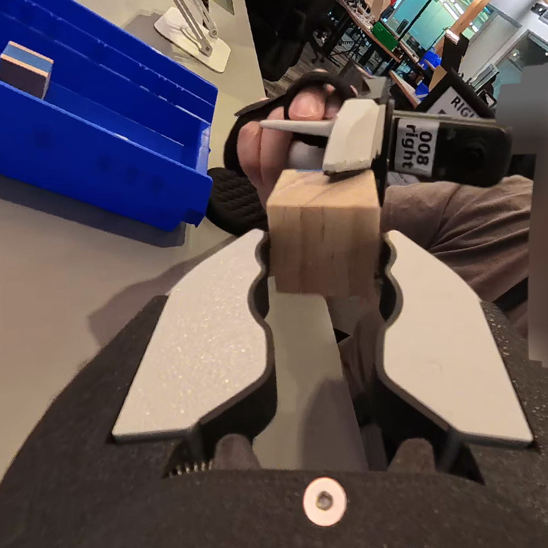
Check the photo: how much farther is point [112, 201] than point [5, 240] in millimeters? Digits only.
58

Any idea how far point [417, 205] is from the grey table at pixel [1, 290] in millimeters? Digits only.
407

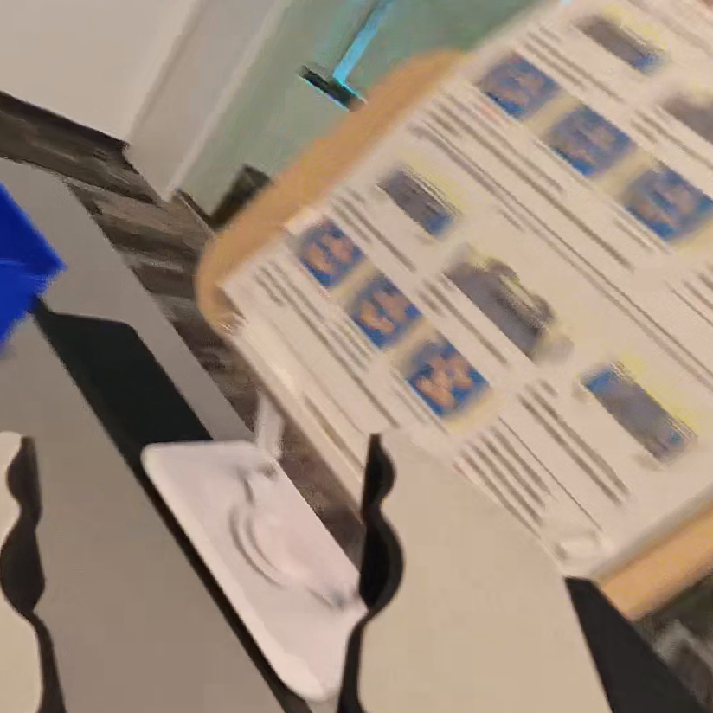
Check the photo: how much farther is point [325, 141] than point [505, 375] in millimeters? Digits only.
89

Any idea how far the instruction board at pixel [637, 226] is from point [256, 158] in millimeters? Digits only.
4095

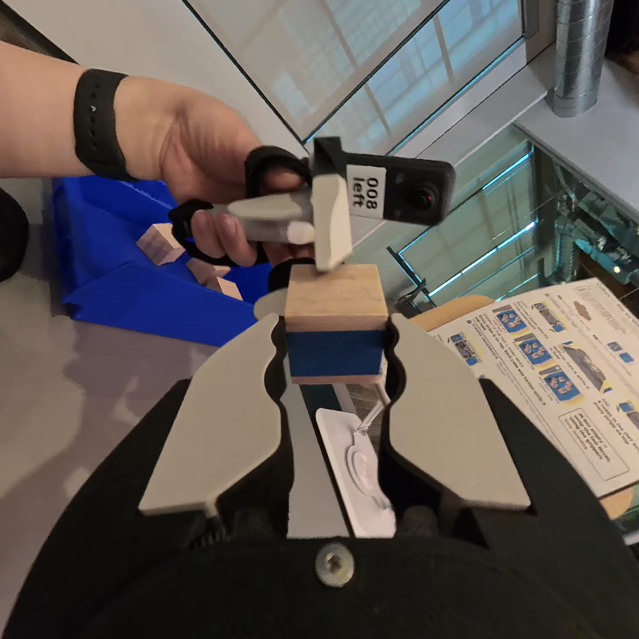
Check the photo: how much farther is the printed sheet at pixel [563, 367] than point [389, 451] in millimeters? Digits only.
375

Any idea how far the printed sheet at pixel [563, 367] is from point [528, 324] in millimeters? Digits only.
78

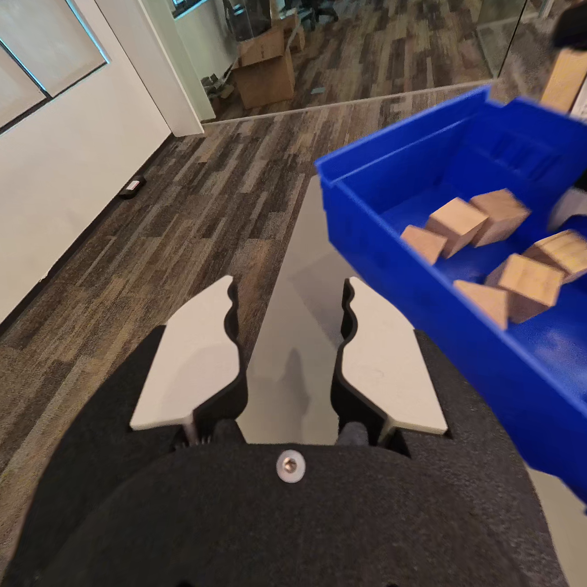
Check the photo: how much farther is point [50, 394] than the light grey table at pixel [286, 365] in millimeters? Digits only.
936

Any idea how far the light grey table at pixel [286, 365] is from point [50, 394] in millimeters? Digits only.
1669

